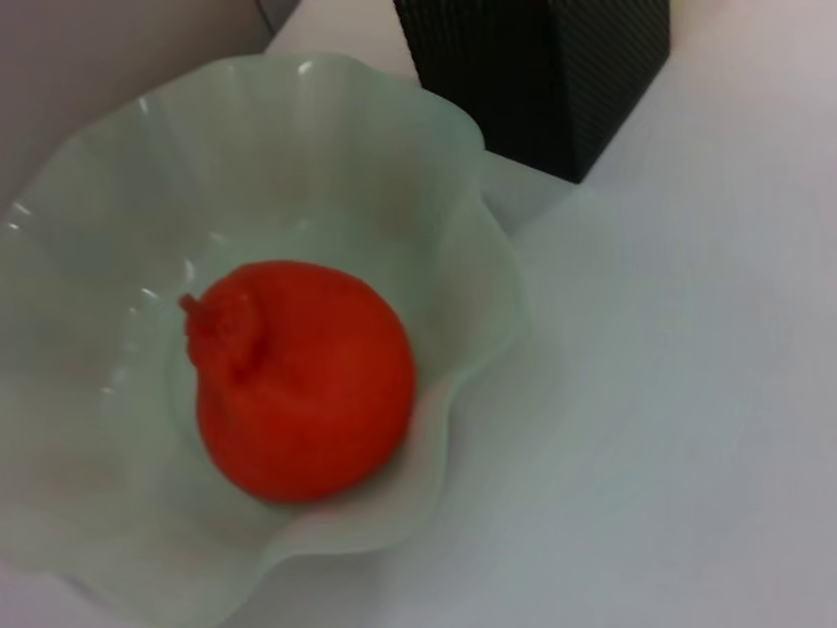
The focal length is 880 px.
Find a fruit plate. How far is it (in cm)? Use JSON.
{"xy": [320, 159], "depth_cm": 35.5}
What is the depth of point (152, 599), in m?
0.27
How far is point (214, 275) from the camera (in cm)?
37.6
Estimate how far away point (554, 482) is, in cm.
29.7
